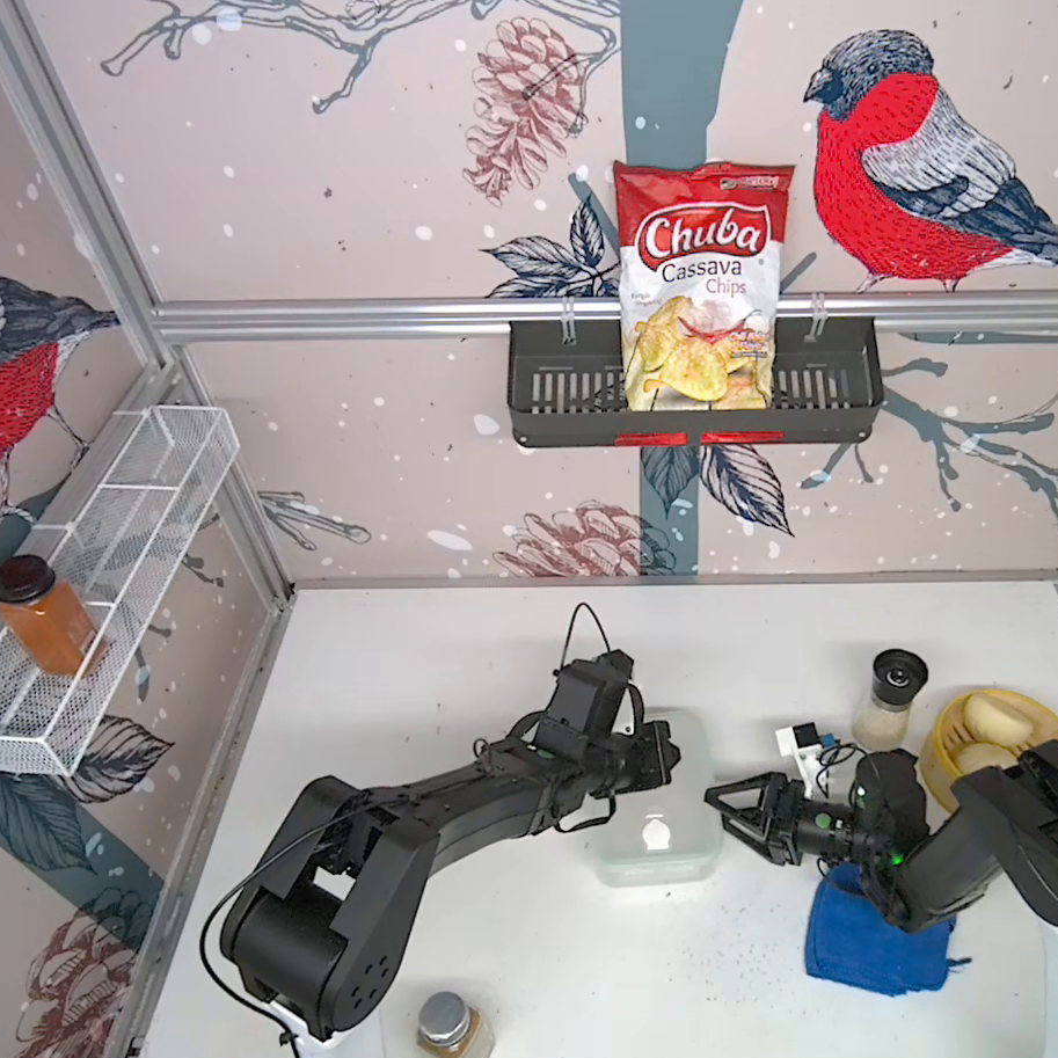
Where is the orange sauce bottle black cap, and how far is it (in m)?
(43, 618), 0.673 m
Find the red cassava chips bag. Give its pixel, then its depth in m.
(699, 245), 0.864 m
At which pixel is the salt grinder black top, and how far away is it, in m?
(899, 676), 0.977 m
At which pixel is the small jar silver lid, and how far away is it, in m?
(445, 1019), 0.740 m
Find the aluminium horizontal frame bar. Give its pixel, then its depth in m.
(197, 318), 0.956 m
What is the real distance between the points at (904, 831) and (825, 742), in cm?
15.1
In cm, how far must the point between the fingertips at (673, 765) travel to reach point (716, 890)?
14.5
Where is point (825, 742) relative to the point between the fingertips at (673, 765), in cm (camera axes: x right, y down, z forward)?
16.7, -2.8, -1.8
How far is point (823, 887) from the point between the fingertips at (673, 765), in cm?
20.8
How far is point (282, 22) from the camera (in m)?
0.761
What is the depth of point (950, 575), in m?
1.275
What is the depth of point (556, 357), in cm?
94.2
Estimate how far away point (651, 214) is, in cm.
86.6
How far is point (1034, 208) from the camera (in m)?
0.899
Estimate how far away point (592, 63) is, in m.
0.800
